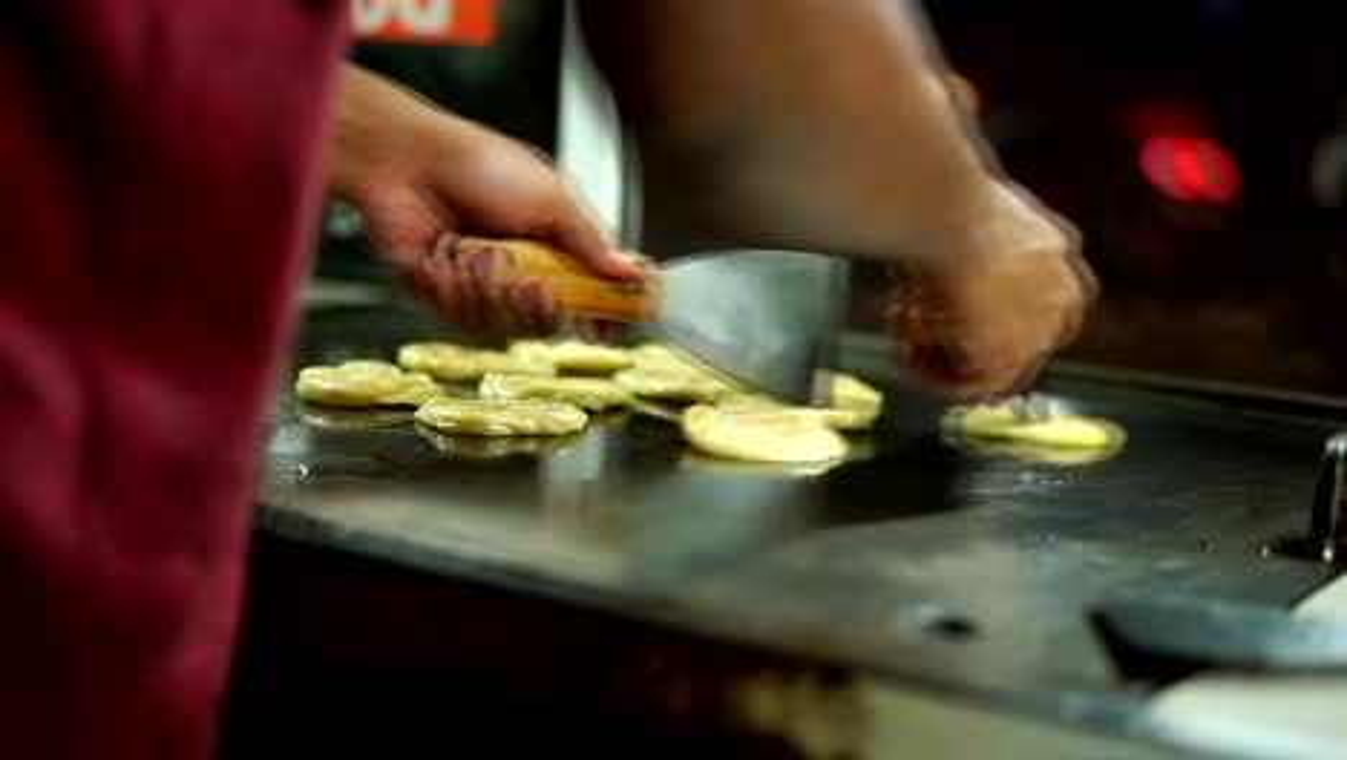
Q1. Is the separation between the roti canai on griddle at x=502, y=415 and the camera under 0.8 m?
A1. Nope.

Q2. Estimate depth: the metal scraper. Give it in meters. Reply in plain English.
A2. Judging by eye, the metal scraper is 1.47 m from the camera.

Q3. What depth would a depth sensor at the camera report for point x=1244, y=33? Give it in meters. Reply in plain English.
A3. Judging by eye, point x=1244, y=33 is 1.63 m from the camera.

Q4. Find the depth of the flatbread dough piece at x=1037, y=427. Give it in meters. Reply in plain English.
A4. The flatbread dough piece at x=1037, y=427 lies at roughly 1.49 m from the camera.

Q5. Estimate depth: point x=450, y=424. Give it in meters. Reply in plain English.
A5. Point x=450, y=424 sits 1.41 m from the camera.

Q6. Give me the depth of point x=1167, y=1. Give it in meters. Reply in plain English.
A6. The image puts point x=1167, y=1 at a depth of 1.66 m.

Q7. I'm checking: point x=459, y=159 further than 0.7 m from the camera?
A7. Yep.

